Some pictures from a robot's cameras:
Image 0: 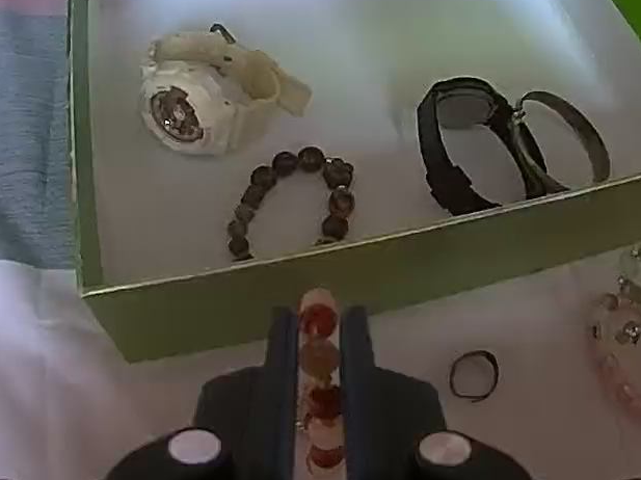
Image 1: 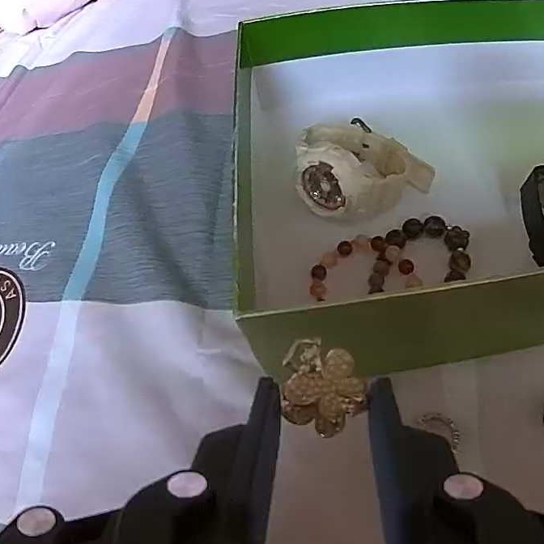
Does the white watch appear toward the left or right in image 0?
left
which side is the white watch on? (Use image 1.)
right
